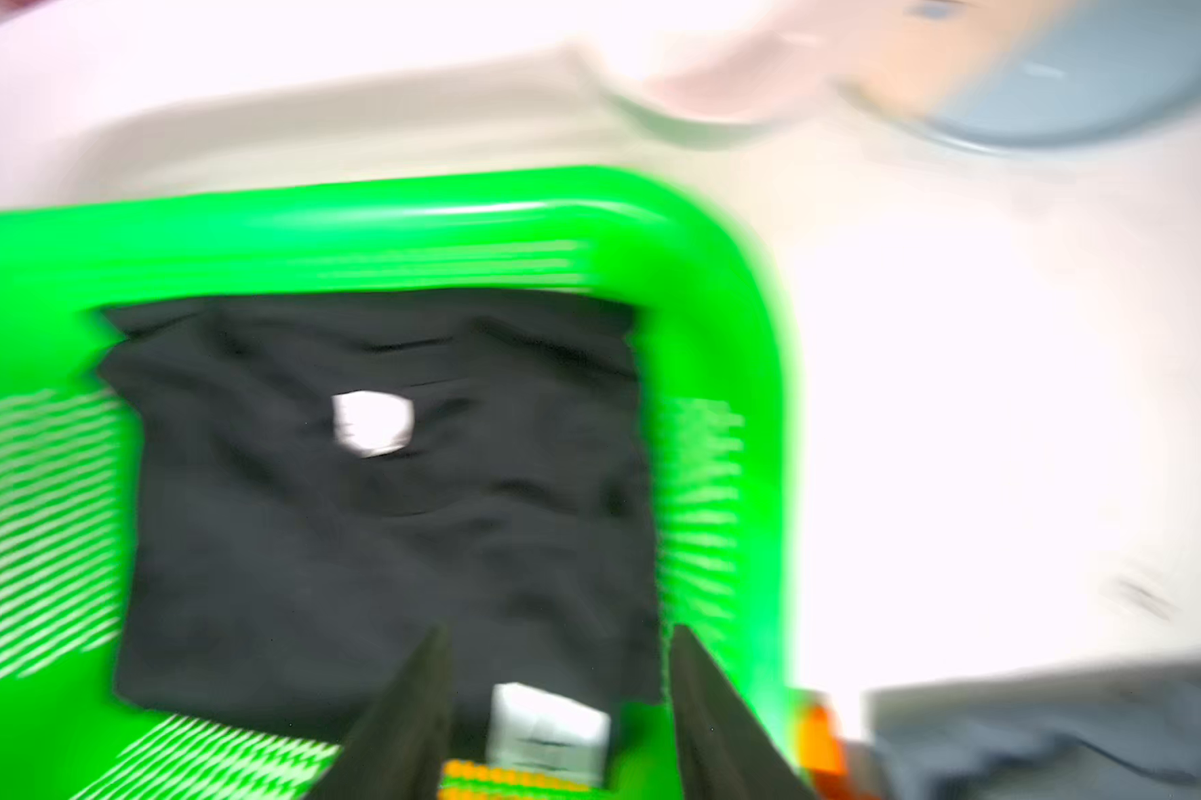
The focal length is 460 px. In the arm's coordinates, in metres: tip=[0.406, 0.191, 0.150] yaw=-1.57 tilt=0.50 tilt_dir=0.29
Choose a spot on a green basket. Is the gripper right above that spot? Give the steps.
Green basket: pixel (20, 436)
Where the gripper would land: (596, 516)
Error right in the image ≈ -0.274 m
Error up in the image ≈ 0.031 m
Image right, in the arm's axes = (cos(yaw), sin(yaw)) = (cos(-1.57), sin(-1.57)) = (0.001, -1.000)
Image up, in the arm's axes = (-sin(yaw), cos(yaw)) = (1.000, 0.001)
Move = error right * image right + error up * image up = -0.274 * (0.001, -1.000) + 0.031 * (1.000, 0.001) = (0.031, 0.274) m
New position = tip + move = (0.406, 0.191) + (0.031, 0.274) = (0.437, 0.465) m
Distance to move = sqrt(0.031^2 + 0.274^2) = 0.276 m
Lined up (within 0.02 m)? 0.276 >= 0.02, so no
